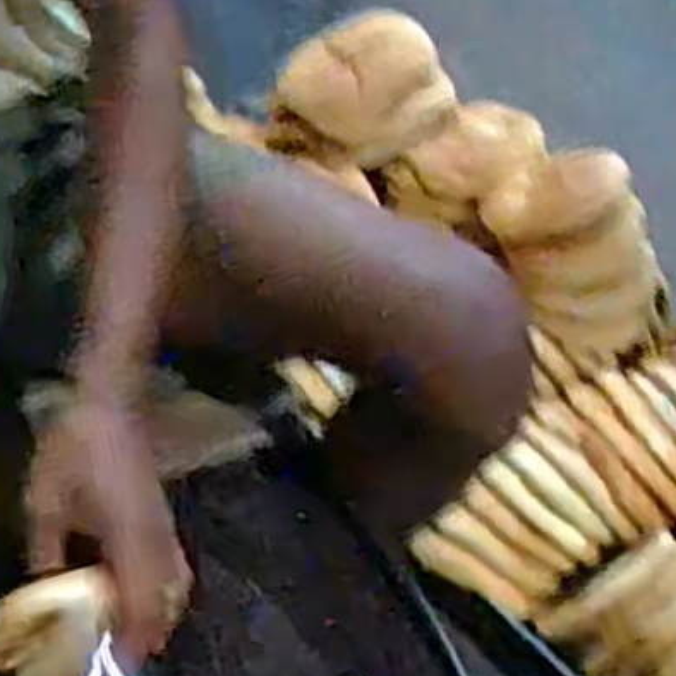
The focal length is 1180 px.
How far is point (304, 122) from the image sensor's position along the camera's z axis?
4.101 ft

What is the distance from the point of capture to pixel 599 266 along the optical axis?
119.7 centimetres

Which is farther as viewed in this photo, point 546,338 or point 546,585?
point 546,338

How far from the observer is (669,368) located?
1171mm

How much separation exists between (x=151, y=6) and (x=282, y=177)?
15.0cm

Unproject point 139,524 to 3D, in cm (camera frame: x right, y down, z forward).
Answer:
(-10.9, 10.2, 64.4)

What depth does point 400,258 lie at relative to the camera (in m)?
0.81

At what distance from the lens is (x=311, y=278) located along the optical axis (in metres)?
0.82

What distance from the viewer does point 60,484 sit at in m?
0.63

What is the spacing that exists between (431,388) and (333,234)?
126 millimetres

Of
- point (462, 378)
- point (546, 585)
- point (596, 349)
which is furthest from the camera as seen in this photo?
point (596, 349)

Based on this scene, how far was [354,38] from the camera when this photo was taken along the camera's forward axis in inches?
49.75

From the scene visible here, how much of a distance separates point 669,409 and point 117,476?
0.66 m

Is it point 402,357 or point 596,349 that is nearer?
point 402,357

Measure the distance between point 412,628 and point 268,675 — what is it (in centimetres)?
9.7

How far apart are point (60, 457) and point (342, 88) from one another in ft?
2.24

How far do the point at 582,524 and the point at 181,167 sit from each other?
1.728ft

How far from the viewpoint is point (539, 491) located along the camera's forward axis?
1.06 meters

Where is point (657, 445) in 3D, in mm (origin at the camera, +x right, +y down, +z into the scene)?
(293, 98, 1107)

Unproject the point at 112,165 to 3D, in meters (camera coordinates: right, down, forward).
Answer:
(-0.143, -0.110, 0.741)

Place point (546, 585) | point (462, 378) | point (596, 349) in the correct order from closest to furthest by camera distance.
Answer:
point (462, 378)
point (546, 585)
point (596, 349)

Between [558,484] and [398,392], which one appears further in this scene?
[558,484]

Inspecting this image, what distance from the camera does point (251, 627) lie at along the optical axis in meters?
0.74
